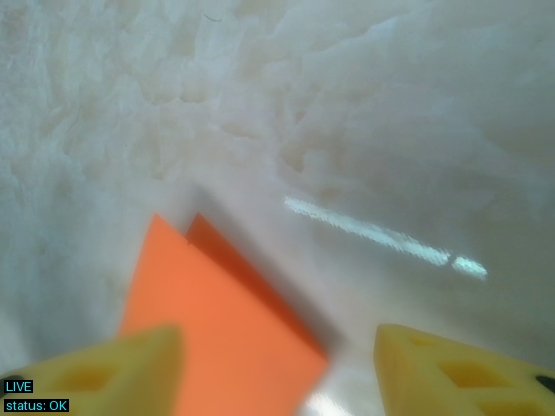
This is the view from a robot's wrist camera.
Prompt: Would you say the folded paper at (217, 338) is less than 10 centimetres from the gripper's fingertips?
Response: Yes.

